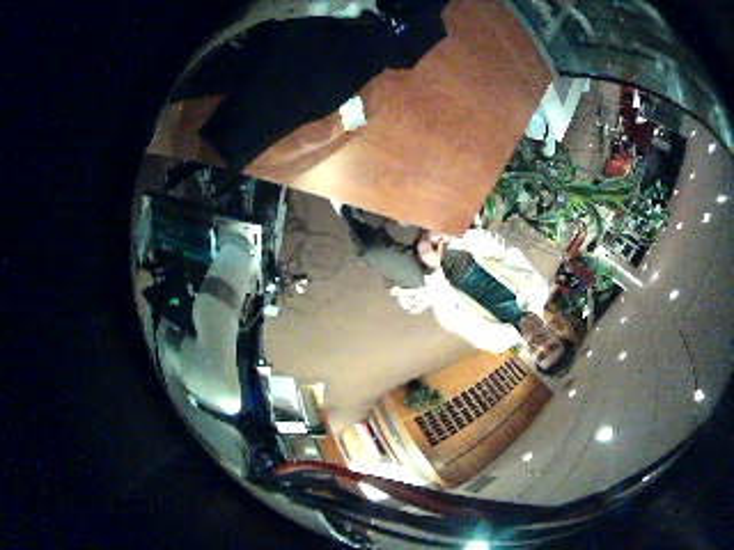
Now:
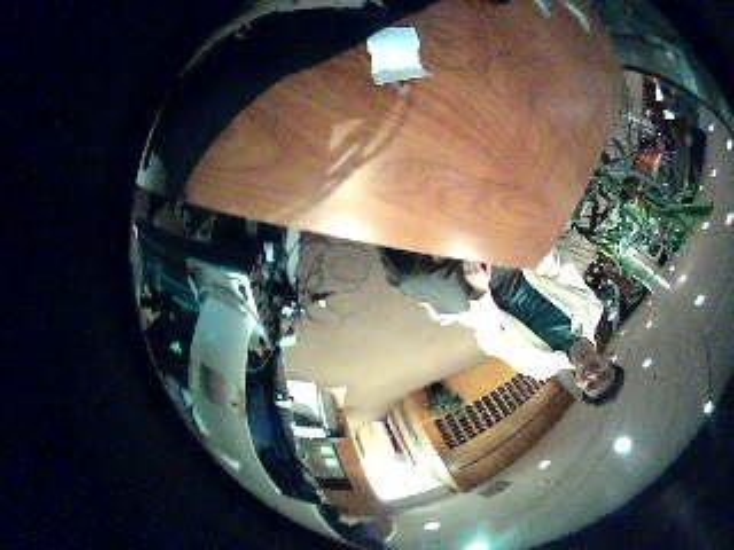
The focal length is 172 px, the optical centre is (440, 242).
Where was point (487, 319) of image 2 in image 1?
[442, 295]
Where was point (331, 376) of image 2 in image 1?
[311, 371]
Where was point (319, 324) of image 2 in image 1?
[299, 314]
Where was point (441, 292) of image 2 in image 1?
[398, 264]
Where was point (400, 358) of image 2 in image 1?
[376, 352]
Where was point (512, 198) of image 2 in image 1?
[423, 180]
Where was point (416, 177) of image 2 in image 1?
[362, 168]
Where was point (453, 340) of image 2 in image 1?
[427, 336]
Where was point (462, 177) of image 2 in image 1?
[387, 168]
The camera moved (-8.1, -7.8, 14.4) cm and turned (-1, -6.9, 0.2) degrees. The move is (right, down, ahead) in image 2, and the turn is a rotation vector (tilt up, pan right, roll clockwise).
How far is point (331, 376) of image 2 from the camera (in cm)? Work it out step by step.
Match in image 1: (311, 371)
Lens distortion: too large to triangulate
Depth by eye ≈ 161.6 cm
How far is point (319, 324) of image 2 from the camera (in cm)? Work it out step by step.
Match in image 1: (299, 314)
Lens distortion: too large to triangulate
Depth by eye ≈ 112.4 cm
